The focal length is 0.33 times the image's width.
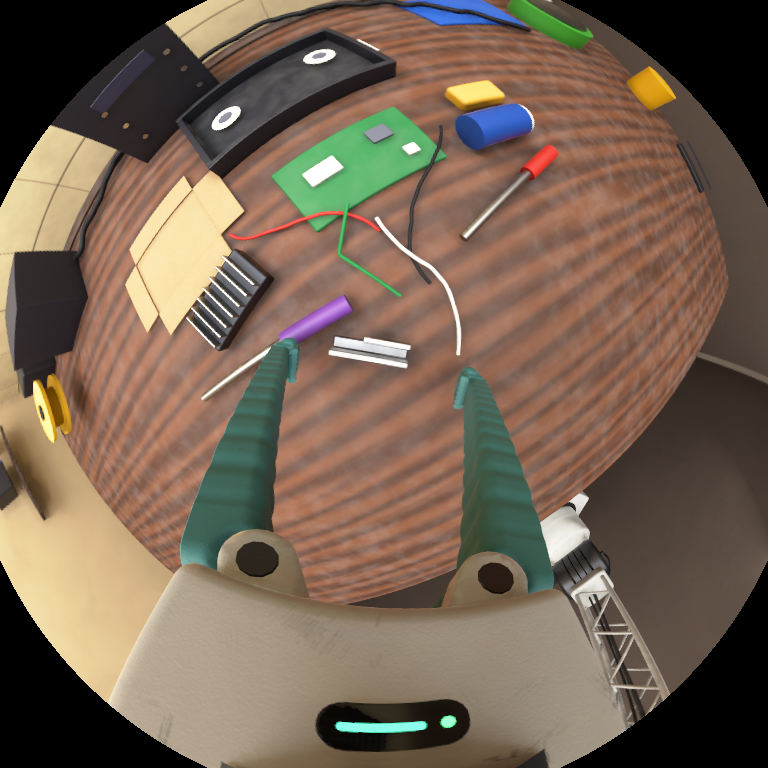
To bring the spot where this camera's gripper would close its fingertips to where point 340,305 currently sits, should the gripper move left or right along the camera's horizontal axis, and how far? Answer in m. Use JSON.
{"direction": "left", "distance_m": 0.046}

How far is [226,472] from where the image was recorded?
2.64 inches

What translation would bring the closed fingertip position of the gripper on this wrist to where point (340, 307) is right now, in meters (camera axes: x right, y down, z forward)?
(-0.046, -0.077, -0.006)

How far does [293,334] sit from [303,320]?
2.2 centimetres

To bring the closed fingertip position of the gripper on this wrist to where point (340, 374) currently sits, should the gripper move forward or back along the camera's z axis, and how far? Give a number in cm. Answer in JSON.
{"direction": "forward", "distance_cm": 4.5}

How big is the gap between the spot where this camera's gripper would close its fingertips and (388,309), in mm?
84

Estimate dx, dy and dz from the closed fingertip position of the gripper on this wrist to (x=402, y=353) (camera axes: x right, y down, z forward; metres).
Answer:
(0.031, -0.024, 0.029)

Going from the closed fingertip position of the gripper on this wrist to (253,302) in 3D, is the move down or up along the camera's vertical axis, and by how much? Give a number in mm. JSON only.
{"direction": "up", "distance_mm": 93}

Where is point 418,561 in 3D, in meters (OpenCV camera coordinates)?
(0.078, 0.399, 0.473)

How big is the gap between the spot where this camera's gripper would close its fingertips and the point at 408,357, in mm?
59

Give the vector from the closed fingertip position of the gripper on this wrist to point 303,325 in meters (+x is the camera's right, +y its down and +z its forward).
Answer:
(-0.094, -0.057, 0.000)

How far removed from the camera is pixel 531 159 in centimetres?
23.1

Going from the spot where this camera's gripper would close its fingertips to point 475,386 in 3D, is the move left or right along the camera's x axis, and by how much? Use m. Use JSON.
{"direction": "right", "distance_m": 0.096}

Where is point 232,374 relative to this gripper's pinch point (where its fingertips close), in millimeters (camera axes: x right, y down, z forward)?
(-214, 2, 23)

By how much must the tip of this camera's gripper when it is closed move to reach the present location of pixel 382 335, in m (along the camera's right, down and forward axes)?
(0.005, -0.048, 0.030)

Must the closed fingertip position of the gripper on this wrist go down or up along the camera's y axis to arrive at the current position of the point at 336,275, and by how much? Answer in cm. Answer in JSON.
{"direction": "up", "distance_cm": 12.6}

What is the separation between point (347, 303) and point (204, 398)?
0.273 metres

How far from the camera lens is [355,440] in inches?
14.86

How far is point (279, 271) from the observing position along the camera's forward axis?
0.999 feet

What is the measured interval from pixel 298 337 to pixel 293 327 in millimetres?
15
